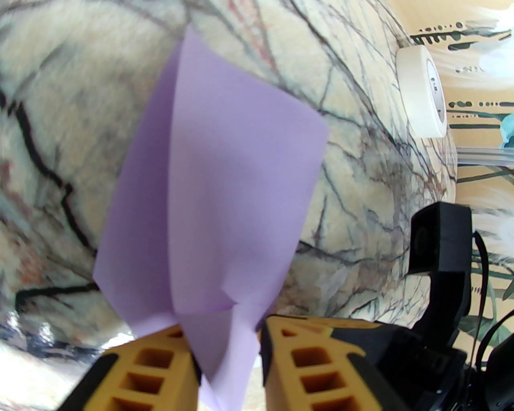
### To get farther from the white tape roll seen at (418, 77), which way should the gripper slide sideways in the camera's view, left or right?
Left

### Coming at the white tape roll seen at (418, 77) from the side opposite the gripper: is that from the left or right in the image?
Right

